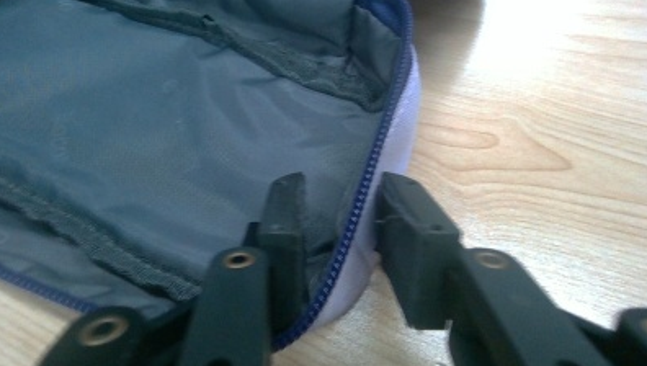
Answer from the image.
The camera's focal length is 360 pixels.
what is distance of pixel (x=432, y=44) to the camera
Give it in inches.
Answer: 6.2 inches
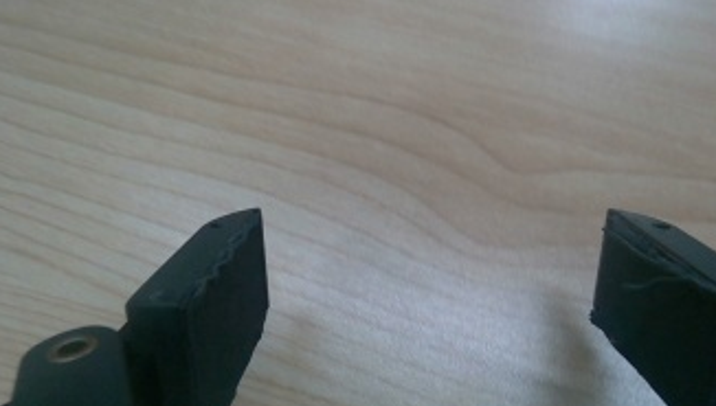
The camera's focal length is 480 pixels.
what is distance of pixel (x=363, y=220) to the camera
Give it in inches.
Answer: 5.1 inches
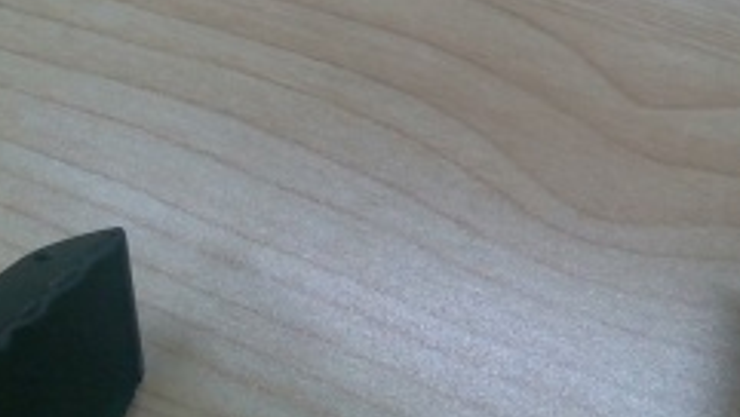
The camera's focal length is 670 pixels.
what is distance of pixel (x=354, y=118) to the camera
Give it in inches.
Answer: 4.6 inches
